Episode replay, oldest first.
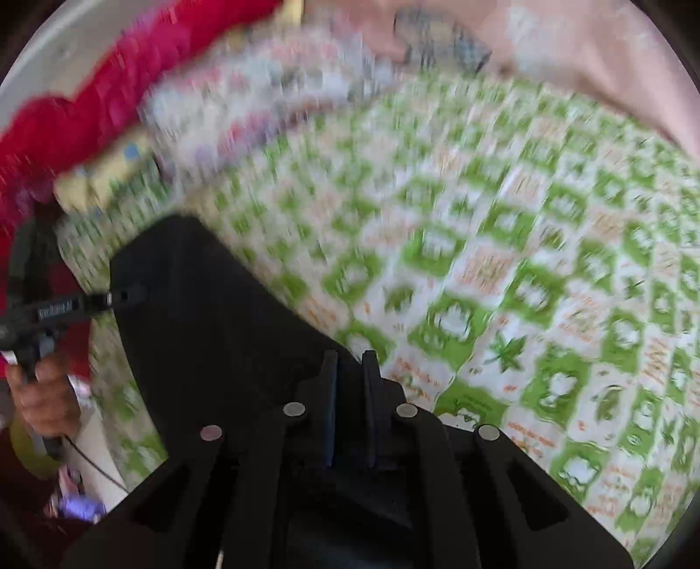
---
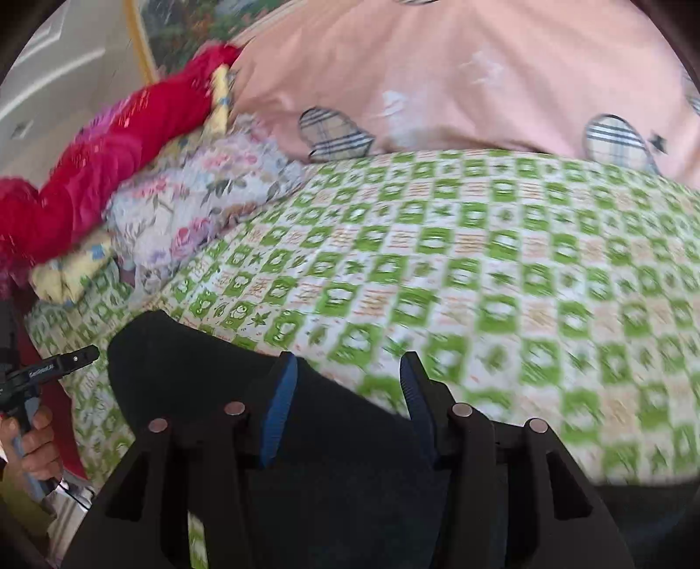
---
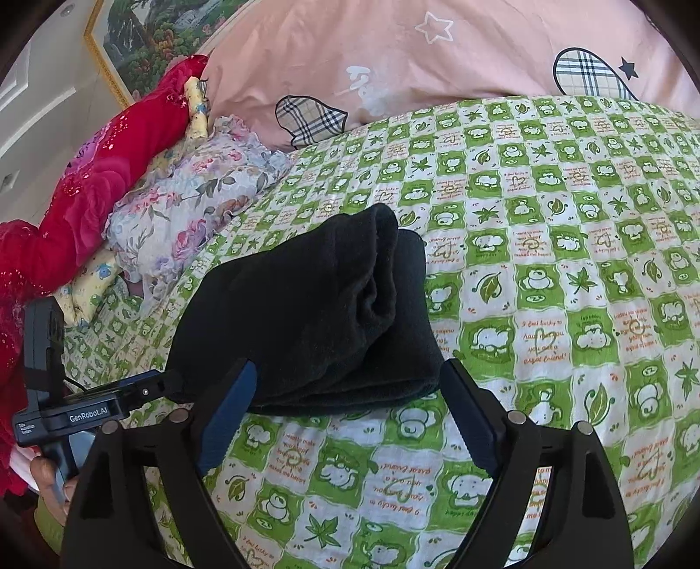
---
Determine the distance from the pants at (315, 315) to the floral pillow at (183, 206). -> Looks like 45.6 cm.
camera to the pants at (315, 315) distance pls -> 15.2 cm.
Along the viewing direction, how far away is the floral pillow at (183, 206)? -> Approximately 44.4 cm.
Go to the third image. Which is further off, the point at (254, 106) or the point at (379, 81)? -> Looks like the point at (254, 106).
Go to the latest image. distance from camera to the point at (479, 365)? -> Close to 15.0 cm.
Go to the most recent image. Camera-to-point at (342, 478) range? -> It's roughly 13.6 cm from the lens.
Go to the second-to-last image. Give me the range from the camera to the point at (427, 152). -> 38.2 cm from the camera.
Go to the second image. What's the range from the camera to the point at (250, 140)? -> Approximately 52.3 cm.
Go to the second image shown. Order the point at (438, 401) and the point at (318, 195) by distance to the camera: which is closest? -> That would be the point at (438, 401).
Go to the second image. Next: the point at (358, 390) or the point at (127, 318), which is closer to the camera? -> The nearer one is the point at (358, 390).
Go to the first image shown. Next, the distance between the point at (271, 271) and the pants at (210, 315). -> About 7.9 cm.
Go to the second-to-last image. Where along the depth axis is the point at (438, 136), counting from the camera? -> Close to 36.7 cm.
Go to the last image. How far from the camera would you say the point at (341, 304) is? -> The camera is 13.2 cm from the point at (341, 304).
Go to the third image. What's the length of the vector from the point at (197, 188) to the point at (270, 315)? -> Around 42.8 cm.
